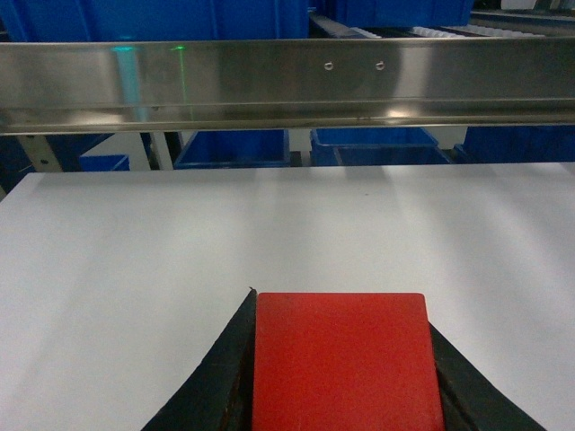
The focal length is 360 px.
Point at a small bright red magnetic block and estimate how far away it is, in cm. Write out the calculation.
Pixel: (346, 364)
Edge pixels: (255, 362), (434, 362)
Size in pixels = 434 - 255 = 179 px
Physical size ≈ 3.4 cm
Distance from the camera = focal length * physical size / size in pixels = 360 * 3.4 / 179 = 6.8 cm
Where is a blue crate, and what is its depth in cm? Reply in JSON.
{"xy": [30, 20], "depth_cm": 37.6}
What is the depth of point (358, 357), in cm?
6.8
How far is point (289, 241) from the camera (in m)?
0.420
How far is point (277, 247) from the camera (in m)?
0.413
